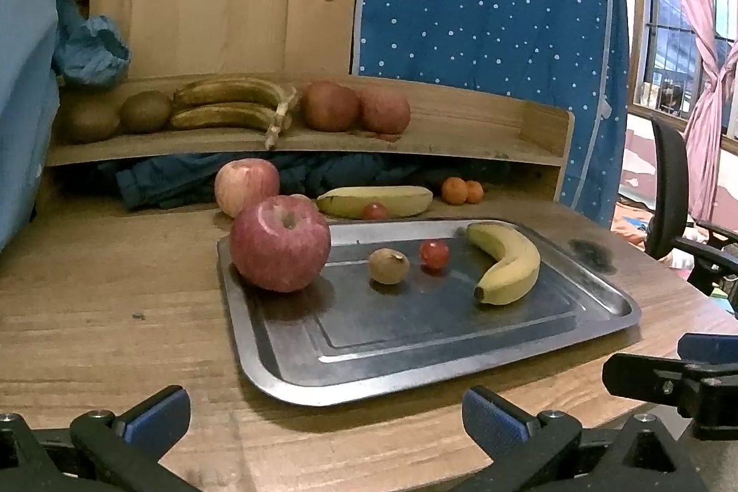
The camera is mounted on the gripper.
Planning a pinch grasp on the red apple @ [279, 238]: how wide is it (m)?

0.064 metres.

From this vantage point, how far off is the kiwi @ [144, 111] (m)?

0.415 metres.

Quick check: how far is the red apple @ [279, 238] from the metal tray @ [341, 340] (m)?

0.071 metres.

Depth estimate for the red apple @ [279, 238], please. (in m)

0.253 metres.

Estimate how far from the lens the metal tray is. (in m)

0.240 metres.

